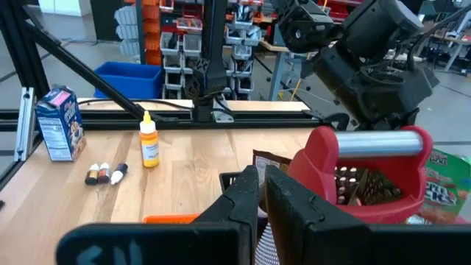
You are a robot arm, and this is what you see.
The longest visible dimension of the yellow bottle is 4.5 inches.
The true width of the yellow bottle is 1.4 inches.
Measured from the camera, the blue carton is 16.6 inches away.
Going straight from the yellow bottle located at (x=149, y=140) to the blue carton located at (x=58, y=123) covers 6.3 inches.
